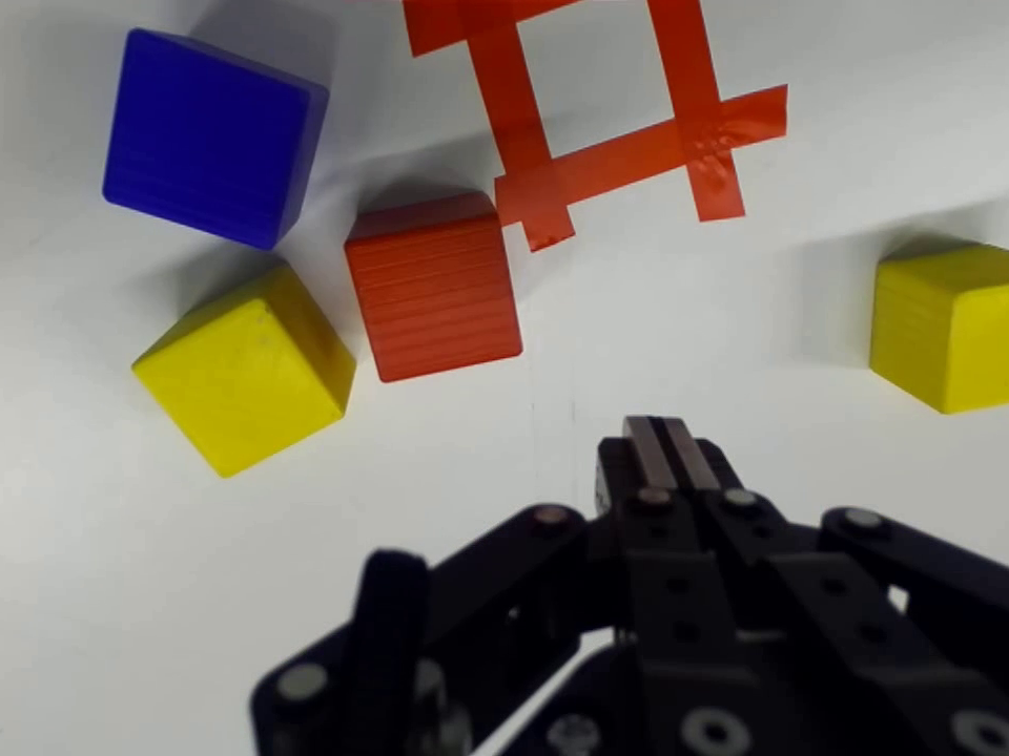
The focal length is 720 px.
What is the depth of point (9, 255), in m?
0.259
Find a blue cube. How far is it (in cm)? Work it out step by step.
Position in the image: (210, 139)
Edges: (181, 225), (235, 55)
Size in pixels = sqrt((235 - 181)**2 + (225 - 55)**2) = 178 px
Actual size ~ 5.1 cm
Depth = focal length * actual size / size in pixels = 720 * 5.1 / 178 = 20.6 cm
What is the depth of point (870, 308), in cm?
30.6
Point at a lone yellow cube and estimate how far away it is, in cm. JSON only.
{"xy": [980, 326], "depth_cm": 25.9}
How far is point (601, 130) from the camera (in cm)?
26.7
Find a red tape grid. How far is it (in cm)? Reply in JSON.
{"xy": [625, 160], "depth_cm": 27.2}
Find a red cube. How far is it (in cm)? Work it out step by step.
Position in the image: (436, 299)
Edges: (358, 301), (508, 271)
Size in pixels = sqrt((508 - 358)**2 + (301 - 271)**2) = 153 px
Actual size ~ 4.9 cm
Depth = focal length * actual size / size in pixels = 720 * 4.9 / 153 = 23.1 cm
